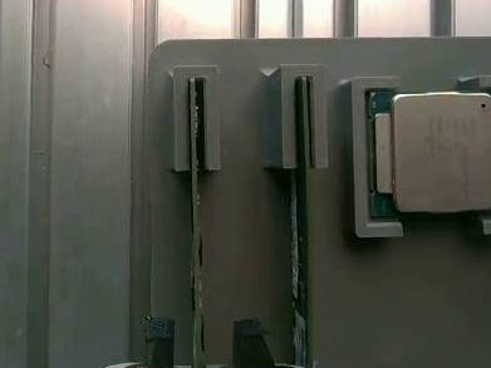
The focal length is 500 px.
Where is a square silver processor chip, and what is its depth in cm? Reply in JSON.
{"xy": [441, 152], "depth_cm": 17.6}
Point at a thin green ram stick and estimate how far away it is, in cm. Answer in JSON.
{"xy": [197, 221], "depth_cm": 17.4}
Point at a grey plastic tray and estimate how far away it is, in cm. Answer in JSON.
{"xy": [433, 320], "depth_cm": 18.8}
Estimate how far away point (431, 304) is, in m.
0.188
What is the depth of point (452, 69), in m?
0.191
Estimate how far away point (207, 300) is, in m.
0.186
